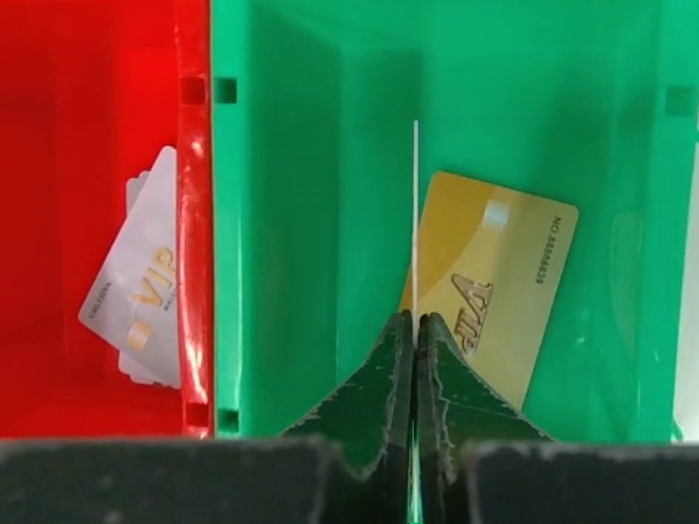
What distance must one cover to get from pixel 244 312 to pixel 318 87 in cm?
7.9

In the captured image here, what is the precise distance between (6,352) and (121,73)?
117mm

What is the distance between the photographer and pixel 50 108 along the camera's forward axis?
0.27 meters

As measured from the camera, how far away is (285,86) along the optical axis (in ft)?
0.62

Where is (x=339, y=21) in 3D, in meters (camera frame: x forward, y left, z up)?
(0.190, 0.003, 0.072)

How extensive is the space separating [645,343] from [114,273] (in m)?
0.21

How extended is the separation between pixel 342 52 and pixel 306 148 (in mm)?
45

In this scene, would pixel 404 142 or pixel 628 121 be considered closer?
pixel 628 121

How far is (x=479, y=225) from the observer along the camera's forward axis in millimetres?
227

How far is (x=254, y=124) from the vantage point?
0.563 feet

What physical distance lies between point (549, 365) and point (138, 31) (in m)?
0.18

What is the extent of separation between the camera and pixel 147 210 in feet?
0.87

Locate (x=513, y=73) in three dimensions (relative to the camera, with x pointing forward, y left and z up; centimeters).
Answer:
(21.7, -5.8, 6.6)

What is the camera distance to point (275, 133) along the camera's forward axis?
185 millimetres

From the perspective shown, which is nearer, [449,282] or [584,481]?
[584,481]

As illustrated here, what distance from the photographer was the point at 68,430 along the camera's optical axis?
25.4 cm

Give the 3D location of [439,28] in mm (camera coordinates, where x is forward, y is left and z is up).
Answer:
(193, -28, 72)

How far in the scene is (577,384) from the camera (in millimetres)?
222

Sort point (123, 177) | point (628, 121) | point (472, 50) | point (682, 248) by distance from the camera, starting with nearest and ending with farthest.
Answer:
point (682, 248) < point (628, 121) < point (472, 50) < point (123, 177)

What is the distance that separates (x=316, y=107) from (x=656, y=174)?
0.364 ft

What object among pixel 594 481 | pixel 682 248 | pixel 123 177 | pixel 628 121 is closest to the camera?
pixel 594 481

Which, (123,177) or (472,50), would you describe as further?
(123,177)

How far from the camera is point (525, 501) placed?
0.03 metres
